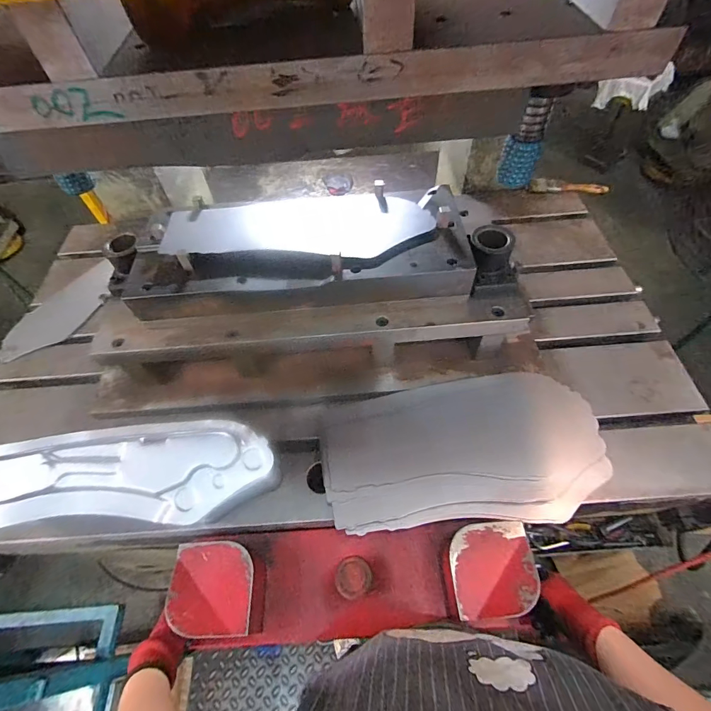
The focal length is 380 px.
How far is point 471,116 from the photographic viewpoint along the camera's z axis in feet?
1.30

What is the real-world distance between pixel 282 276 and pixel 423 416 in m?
0.33

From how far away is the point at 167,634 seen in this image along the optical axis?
520mm

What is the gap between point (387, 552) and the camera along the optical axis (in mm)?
624

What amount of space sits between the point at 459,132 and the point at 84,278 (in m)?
1.05

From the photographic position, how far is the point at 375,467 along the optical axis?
2.007 feet

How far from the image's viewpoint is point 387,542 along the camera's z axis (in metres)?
0.63

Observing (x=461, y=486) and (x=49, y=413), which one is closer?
(x=461, y=486)

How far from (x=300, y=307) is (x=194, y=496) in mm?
328

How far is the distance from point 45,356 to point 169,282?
529 mm

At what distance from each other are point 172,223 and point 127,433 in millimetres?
356

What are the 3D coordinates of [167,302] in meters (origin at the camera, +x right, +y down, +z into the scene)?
(-0.310, -0.088, 0.619)

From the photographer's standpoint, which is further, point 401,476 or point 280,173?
point 280,173

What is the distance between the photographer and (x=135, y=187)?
1009mm

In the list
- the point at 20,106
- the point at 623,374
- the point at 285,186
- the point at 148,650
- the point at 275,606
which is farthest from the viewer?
the point at 285,186

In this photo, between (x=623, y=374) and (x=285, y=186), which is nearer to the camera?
(x=623, y=374)

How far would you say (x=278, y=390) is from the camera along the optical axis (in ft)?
2.37

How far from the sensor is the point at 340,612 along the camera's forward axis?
1.923 feet

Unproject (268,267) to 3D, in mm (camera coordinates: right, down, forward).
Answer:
(-136, -137, 584)

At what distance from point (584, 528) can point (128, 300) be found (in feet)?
3.29

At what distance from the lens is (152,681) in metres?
0.43

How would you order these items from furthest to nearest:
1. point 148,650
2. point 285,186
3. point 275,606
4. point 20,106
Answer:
point 285,186 > point 275,606 > point 148,650 > point 20,106

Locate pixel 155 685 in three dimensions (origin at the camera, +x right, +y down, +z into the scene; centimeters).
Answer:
(-22.7, 37.4, 42.6)
